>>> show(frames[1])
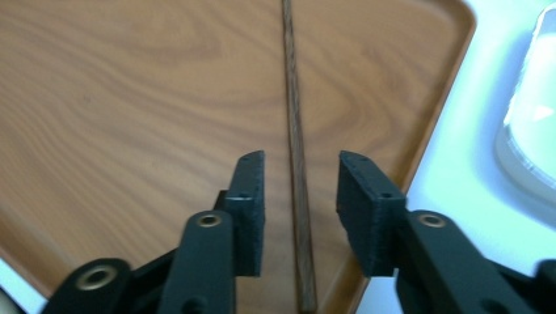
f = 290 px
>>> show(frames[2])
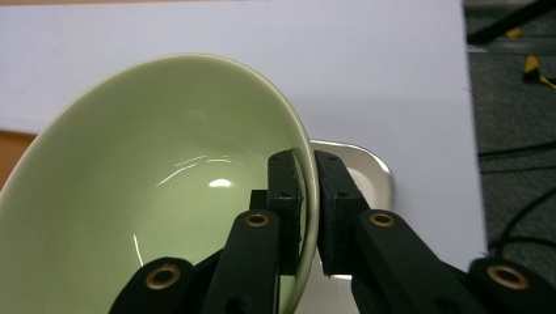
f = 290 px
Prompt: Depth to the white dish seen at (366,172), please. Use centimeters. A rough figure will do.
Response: 19 cm

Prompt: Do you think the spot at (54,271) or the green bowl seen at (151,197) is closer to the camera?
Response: the spot at (54,271)

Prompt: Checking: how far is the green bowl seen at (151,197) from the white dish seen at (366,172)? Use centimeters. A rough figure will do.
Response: 14 cm

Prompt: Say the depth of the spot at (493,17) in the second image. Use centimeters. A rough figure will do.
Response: 110 cm

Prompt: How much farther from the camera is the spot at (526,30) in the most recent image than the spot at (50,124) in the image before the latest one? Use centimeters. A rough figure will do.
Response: 90 cm

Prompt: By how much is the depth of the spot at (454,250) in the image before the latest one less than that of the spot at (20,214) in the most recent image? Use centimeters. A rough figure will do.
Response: 7 cm

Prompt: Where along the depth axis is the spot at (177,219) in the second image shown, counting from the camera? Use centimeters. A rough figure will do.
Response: 16 cm

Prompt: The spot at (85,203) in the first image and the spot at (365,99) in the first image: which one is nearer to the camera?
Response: the spot at (85,203) in the first image

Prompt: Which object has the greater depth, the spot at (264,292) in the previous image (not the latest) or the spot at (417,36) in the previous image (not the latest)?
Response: the spot at (417,36) in the previous image (not the latest)

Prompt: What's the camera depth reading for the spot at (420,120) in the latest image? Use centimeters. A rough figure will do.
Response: 21 cm

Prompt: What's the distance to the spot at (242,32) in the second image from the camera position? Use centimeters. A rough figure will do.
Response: 30 cm

